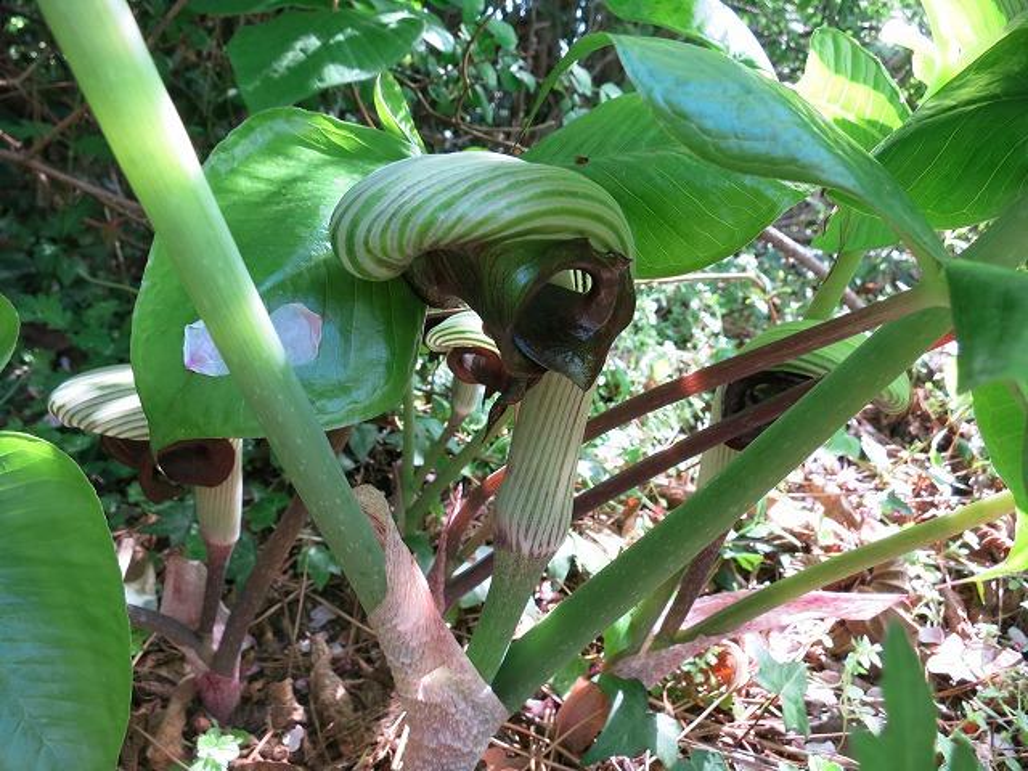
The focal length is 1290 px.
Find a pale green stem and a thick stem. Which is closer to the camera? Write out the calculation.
Pale green stem: at (850, 566), depth ≈ 36.4 cm
Thick stem: at (715, 505), depth ≈ 27.4 cm
Depths: 27.4 < 36.4
Closer to the camera: thick stem
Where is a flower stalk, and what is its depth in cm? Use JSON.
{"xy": [532, 508], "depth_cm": 29.0}
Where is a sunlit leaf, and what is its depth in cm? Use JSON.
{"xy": [283, 269], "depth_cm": 28.7}
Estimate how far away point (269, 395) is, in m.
0.238
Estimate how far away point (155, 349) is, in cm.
27.3
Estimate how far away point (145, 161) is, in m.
0.220
